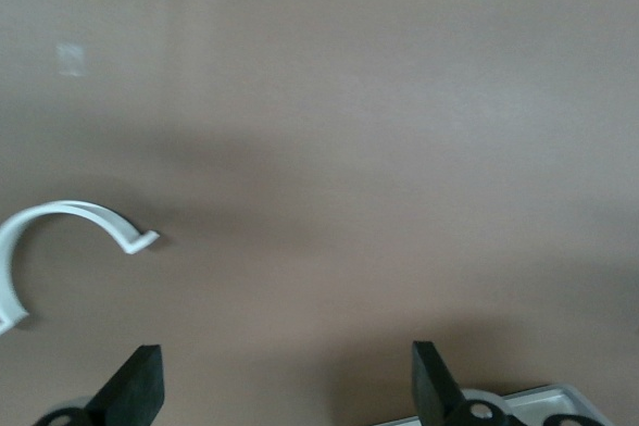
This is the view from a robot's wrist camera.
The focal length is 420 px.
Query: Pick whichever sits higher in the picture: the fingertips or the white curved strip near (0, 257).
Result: The white curved strip near (0, 257).
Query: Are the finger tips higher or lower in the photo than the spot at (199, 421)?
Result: Higher.
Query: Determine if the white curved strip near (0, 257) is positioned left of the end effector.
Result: Yep.
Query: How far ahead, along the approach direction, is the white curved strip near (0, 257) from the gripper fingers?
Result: 262 mm.
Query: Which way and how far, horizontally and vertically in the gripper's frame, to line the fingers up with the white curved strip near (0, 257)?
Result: Left: 314 mm, down: 28 mm.
